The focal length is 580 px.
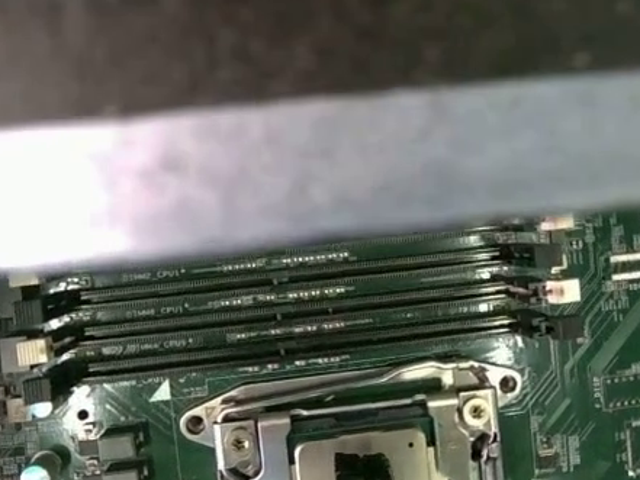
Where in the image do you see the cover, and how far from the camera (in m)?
(250, 454), 0.164 m

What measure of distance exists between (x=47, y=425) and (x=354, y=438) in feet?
0.29

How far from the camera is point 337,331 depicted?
0.17 m

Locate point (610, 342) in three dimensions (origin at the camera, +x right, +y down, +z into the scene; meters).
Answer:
(0.090, 0.032, 0.177)

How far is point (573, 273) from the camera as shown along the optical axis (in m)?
0.18

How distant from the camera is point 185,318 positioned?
16.5cm

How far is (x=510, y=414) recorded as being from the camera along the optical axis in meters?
0.17

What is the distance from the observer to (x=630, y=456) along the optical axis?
178 millimetres

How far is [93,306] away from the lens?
0.534 feet

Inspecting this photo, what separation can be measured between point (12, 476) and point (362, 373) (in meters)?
0.11

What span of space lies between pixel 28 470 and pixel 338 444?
87 millimetres

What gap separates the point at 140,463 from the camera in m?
0.17

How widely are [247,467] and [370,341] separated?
0.05 m

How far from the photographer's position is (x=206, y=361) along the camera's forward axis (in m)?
0.17

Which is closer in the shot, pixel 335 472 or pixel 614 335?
pixel 335 472

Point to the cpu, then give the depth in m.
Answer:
(314, 472), 0.165 m

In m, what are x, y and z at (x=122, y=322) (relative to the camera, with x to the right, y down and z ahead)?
(-0.056, 0.024, 0.164)
